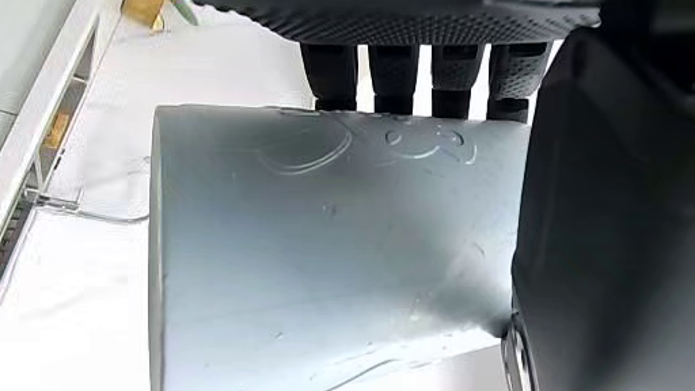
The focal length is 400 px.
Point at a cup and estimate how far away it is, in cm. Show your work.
Position in the image: (321, 255)
Endpoints: (330, 390), (341, 113)
Apparent size = sqrt((341 - 330)^2 + (390 - 113)^2) = 277 px
Real size ≈ 5.9 cm
Distance = focal length * real size / apparent size = 400 * 5.9 / 277 = 8.5 cm
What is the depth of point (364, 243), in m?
0.083
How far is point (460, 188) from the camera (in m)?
0.095
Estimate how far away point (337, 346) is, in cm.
8.0
